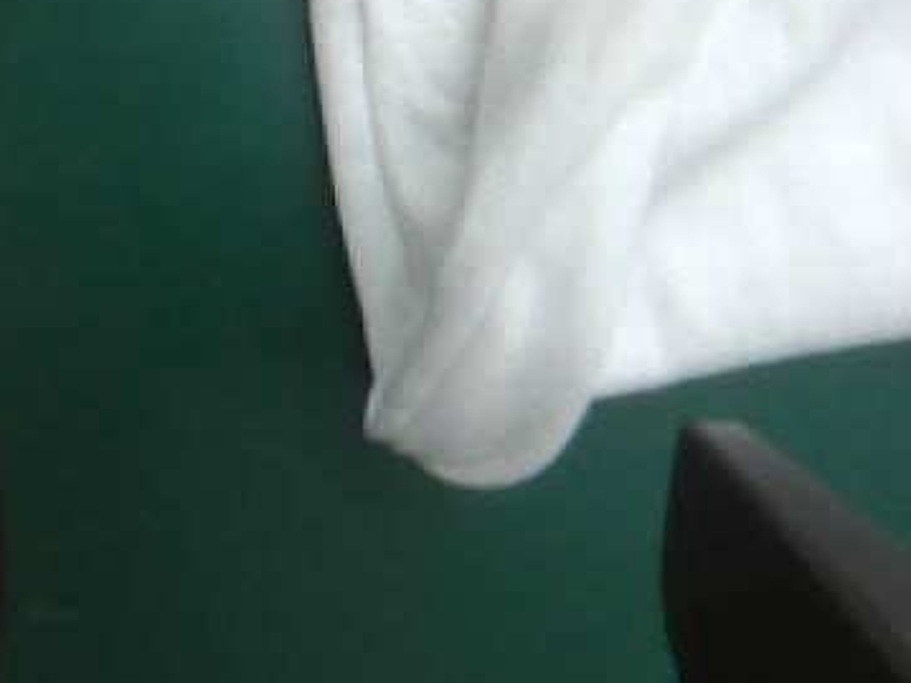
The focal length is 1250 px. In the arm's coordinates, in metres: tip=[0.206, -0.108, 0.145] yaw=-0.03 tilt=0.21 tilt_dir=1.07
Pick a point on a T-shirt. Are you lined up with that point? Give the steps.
T-shirt: pixel (470, 430)
Going straight down, the gripper lands at: (297, 321)
Offset right in the picture ~ 0.022 m
Offset up in the picture ~ -0.010 m
Picture right, in the arm's axes = (cos(yaw), sin(yaw)) = (cos(-0.03), sin(-0.03)) = (1.000, -0.030)
Picture up, in the arm's axes = (-sin(yaw), cos(yaw)) = (0.030, 1.000)
Move = offset right * picture right + offset up * picture up = 0.022 * (1.000, -0.030) + (-0.010) * (0.030, 1.000) = (0.022, -0.011) m
New position = tip + move = (0.206, -0.108) + (0.022, -0.011) = (0.228, -0.119) m
Distance to move = sqrt(0.022**2 + (-0.011)**2) = 0.025 m
Lined up (within 0.02 m)? 0.025 >= 0.02, so no
